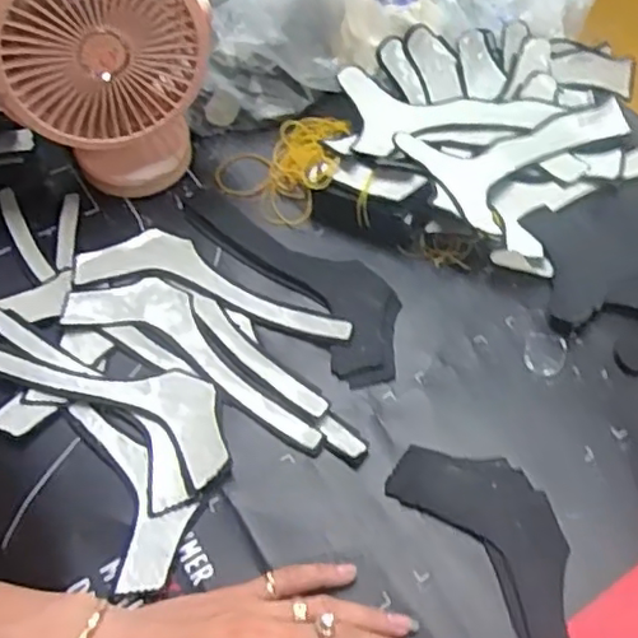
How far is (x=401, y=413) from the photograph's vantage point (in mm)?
440

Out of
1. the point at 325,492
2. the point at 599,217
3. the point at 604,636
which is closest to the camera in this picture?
the point at 604,636

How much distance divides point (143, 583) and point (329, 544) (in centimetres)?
9.7

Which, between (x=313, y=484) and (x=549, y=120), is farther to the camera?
(x=549, y=120)

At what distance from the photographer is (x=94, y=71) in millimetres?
469

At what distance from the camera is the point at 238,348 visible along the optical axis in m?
0.469

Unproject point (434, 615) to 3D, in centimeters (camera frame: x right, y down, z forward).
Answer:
(5.9, 15.2, 37.8)

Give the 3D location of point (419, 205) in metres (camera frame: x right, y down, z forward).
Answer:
(0.066, -0.074, 0.492)

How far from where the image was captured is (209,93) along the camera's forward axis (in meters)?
0.554

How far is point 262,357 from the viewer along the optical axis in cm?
46.4

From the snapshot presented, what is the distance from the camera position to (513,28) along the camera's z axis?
0.551 m

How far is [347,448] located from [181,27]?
10.69 inches

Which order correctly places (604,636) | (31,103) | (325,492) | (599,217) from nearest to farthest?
1. (604,636)
2. (325,492)
3. (31,103)
4. (599,217)

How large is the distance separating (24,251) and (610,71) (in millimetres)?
450

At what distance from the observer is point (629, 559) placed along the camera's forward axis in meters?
0.383

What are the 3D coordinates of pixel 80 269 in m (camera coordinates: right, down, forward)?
(-0.152, -0.032, 0.497)

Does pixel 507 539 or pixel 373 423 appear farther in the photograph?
pixel 373 423

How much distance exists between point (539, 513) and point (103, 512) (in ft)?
0.780

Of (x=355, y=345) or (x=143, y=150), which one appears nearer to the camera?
(x=355, y=345)

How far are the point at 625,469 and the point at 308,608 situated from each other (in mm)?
193

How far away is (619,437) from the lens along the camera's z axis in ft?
1.383

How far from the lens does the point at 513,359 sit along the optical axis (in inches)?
17.91

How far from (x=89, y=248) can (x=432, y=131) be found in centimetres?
24.7
